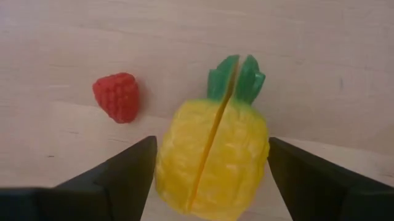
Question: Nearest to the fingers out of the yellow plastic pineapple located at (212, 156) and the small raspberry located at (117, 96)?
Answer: the yellow plastic pineapple

